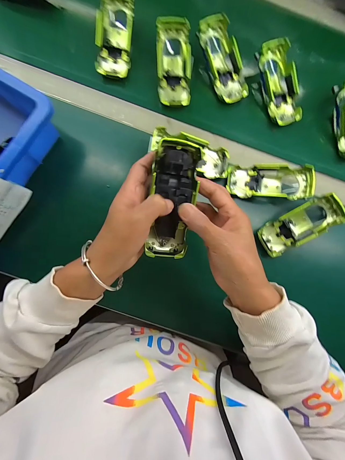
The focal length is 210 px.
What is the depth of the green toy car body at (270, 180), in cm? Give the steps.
Edges: (226, 180), (315, 182)
Actual size ≈ 15.1 cm
Apparent size = √((315 - 226)² + (182 - 180)²) = 89 px
Distance from the camera = focal length · actual size / apparent size = 210 · 15.1 / 89 = 35.6 cm
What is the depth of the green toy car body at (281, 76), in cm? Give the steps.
Edges: (272, 39), (285, 126)
Actual size ≈ 15.9 cm
Apparent size = √((285 - 272)² + (126 - 39)²) = 88 px
Distance from the camera = focal length · actual size / apparent size = 210 · 15.9 / 88 = 37.9 cm
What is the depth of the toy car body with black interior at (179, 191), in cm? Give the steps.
Edges: (178, 138), (166, 257)
Actual size ≈ 14.0 cm
Apparent size = √((178 - 166)² + (257 - 138)²) = 120 px
Distance from the camera = focal length · actual size / apparent size = 210 · 14.0 / 120 = 24.5 cm
